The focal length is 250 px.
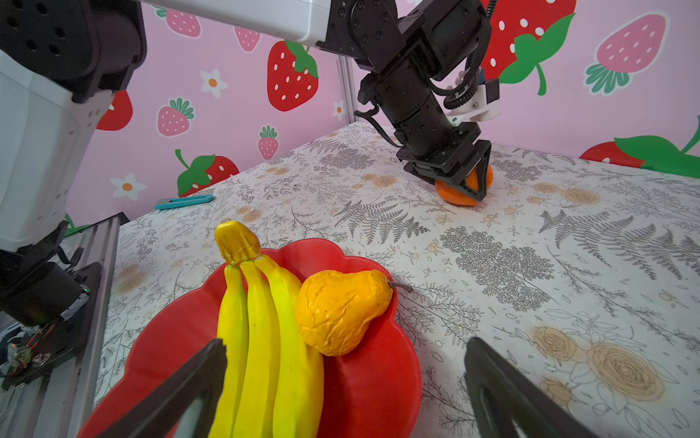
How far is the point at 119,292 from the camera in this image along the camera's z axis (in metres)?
0.373

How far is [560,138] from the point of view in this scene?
0.465 meters

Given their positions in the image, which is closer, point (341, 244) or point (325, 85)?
point (341, 244)

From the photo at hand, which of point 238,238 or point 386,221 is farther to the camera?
point 386,221

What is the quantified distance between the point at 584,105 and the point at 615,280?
32.6 cm

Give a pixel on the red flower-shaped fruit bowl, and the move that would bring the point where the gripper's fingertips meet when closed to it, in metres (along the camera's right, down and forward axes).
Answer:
(378,379), offset (0.026, 0.071, 0.095)

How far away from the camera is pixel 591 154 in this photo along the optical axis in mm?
439

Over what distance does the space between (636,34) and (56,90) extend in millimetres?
682

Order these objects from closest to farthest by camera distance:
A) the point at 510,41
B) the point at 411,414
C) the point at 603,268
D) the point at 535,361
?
the point at 411,414, the point at 535,361, the point at 603,268, the point at 510,41

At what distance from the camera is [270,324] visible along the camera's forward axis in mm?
217

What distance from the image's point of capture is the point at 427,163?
31.6cm

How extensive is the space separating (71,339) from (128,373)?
177 millimetres

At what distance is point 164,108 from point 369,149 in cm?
51.1

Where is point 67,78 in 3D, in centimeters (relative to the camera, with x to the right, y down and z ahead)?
(-21.9, -9.8, 19.2)

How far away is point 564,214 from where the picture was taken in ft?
1.072

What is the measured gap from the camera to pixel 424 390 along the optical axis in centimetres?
20.1

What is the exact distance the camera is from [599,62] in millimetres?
386

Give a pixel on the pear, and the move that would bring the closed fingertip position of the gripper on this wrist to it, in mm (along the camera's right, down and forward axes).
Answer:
(341,310), offset (-3, 24, 102)

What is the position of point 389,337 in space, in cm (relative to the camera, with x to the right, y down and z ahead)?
(3.5, 9.5, 19.8)
